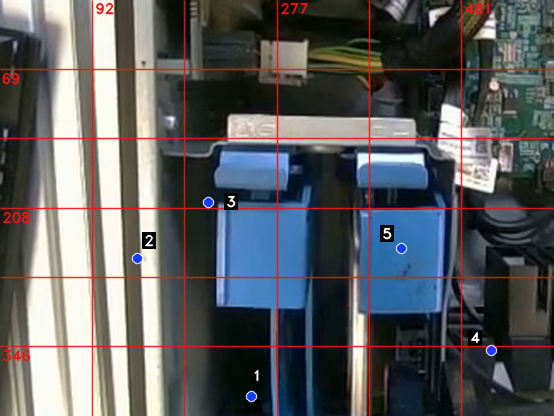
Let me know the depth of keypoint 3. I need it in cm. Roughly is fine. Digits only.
18
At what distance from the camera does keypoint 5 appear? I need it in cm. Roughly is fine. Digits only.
16
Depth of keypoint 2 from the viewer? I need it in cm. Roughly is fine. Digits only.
16
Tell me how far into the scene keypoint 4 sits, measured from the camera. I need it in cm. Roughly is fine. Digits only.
23
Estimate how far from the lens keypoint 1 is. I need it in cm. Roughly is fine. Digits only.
23
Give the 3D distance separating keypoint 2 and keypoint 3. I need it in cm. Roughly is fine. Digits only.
3
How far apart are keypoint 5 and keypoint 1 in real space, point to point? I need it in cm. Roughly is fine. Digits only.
10
